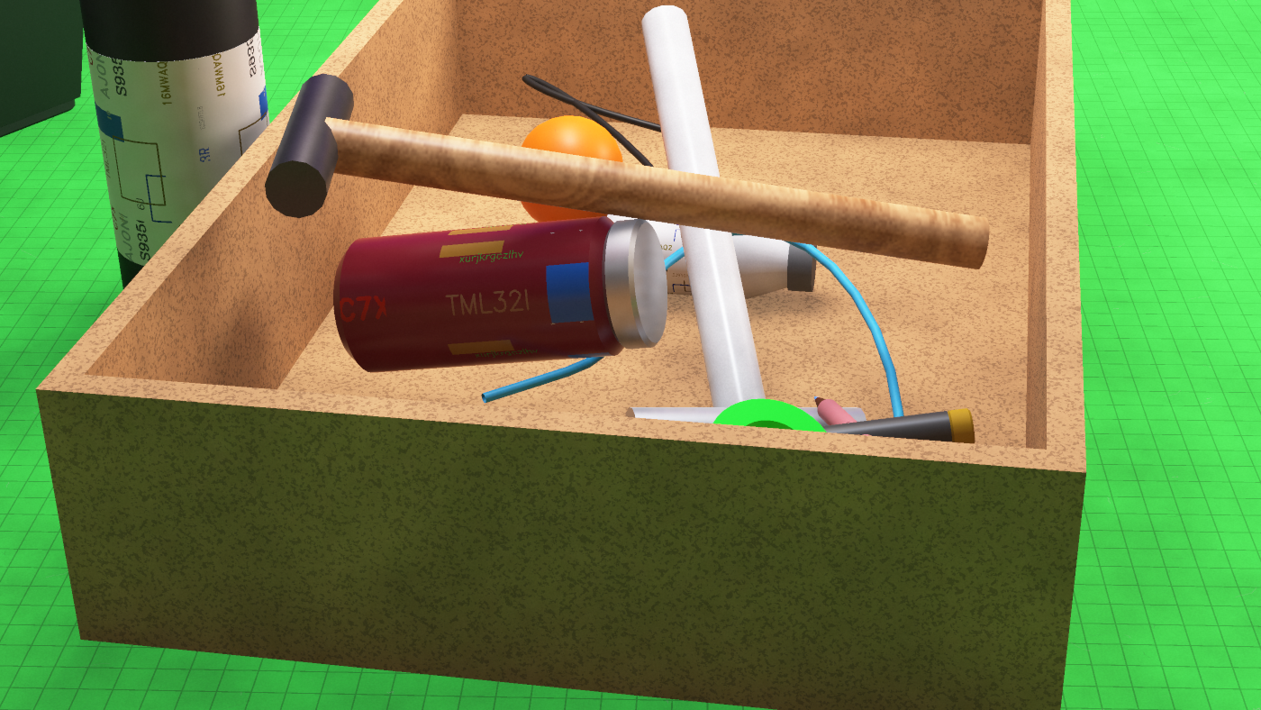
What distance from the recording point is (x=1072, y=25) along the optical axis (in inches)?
58.53

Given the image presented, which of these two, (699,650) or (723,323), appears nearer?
(699,650)

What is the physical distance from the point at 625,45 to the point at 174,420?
59.3 centimetres

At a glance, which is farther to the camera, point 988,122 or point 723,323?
point 988,122

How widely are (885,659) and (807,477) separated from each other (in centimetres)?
8.5

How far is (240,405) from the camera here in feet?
2.53

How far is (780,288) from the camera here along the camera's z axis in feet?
3.57

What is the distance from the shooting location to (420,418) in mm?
760

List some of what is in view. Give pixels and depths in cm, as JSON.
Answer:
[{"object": "hammer", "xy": [595, 186], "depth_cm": 92.0}]

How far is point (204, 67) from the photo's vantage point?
3.314 feet

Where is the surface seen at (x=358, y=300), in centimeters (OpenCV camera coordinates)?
(-12.7, -2.5, 94.4)

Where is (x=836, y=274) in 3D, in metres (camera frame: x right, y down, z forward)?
(0.104, -0.041, 1.018)

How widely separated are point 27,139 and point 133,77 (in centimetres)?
34.9

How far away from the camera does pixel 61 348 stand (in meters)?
1.07

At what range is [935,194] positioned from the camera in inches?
47.94

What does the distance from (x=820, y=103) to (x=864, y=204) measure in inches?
14.65

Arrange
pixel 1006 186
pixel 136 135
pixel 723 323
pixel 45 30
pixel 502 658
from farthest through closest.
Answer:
1. pixel 45 30
2. pixel 1006 186
3. pixel 136 135
4. pixel 723 323
5. pixel 502 658

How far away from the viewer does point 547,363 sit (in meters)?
1.04
